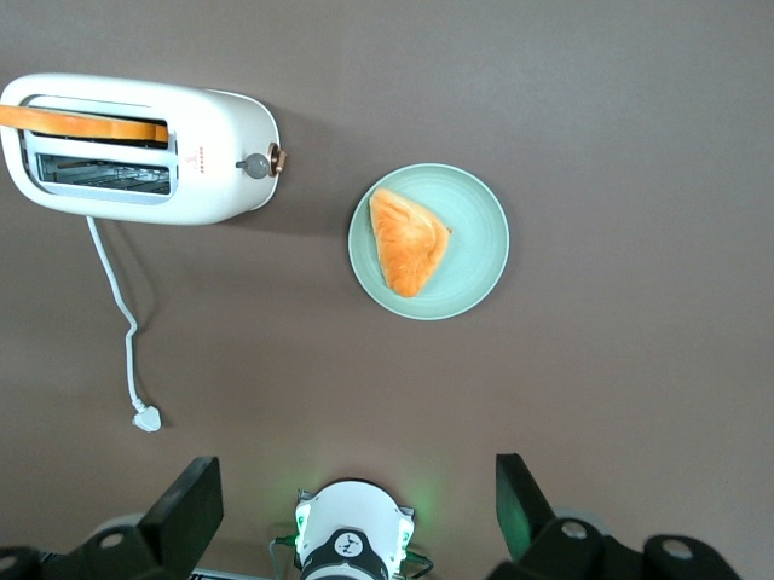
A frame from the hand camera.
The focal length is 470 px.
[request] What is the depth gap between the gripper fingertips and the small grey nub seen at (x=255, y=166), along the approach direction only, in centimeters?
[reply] 31.2 centimeters.
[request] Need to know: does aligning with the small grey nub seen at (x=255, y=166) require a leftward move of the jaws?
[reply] Yes.
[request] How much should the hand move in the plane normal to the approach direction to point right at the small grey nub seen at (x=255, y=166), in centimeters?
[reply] 12.3 centimeters left, then 13.5 centimeters up.
